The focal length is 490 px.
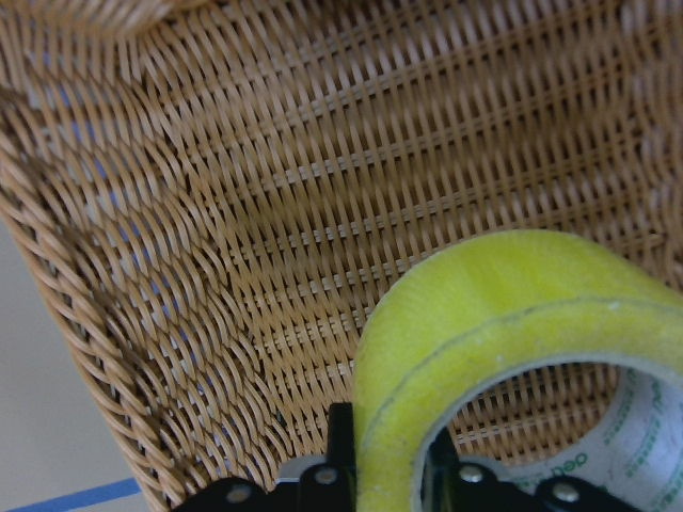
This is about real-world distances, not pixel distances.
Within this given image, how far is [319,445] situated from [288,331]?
0.069 m

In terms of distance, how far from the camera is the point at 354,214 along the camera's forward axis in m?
0.224

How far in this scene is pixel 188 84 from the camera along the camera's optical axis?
212 millimetres

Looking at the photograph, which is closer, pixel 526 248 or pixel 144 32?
pixel 526 248

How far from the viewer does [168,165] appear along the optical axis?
22.0cm

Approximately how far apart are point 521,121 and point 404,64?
55 mm

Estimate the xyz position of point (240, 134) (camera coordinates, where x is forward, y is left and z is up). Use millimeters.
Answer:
(216, 46, 53)

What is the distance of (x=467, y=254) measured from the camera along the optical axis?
0.155 metres

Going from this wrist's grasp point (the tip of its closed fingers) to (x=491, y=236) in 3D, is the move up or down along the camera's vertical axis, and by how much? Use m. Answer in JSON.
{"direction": "up", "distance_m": 0.065}

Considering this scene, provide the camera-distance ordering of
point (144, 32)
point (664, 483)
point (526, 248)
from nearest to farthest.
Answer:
point (526, 248) < point (664, 483) < point (144, 32)

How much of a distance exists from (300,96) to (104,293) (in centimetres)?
11.3

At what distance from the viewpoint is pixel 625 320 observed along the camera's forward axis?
0.120 meters

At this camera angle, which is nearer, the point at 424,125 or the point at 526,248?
the point at 526,248

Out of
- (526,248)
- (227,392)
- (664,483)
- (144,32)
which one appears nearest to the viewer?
(526,248)

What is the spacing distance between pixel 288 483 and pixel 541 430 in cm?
17.6

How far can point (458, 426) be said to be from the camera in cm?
25.3

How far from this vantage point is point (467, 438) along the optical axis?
0.831ft

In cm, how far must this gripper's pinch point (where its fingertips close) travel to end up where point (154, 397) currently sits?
9.8

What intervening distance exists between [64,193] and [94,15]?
7.0cm

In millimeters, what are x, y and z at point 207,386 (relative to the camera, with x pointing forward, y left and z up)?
(227, 64, -60)

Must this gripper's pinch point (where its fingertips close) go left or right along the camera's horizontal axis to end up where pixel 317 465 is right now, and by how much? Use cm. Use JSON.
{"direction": "left", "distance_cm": 1.9}

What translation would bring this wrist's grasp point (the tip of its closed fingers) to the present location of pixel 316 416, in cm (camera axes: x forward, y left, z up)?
(10.1, 2.8, -2.7)

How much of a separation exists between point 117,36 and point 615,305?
20.6 centimetres

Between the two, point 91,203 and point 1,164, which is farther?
point 91,203

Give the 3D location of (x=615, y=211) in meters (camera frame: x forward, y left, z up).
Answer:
(0.220, -0.120, 0.019)

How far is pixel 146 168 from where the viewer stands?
213mm

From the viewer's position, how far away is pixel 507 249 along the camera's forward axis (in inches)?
5.96
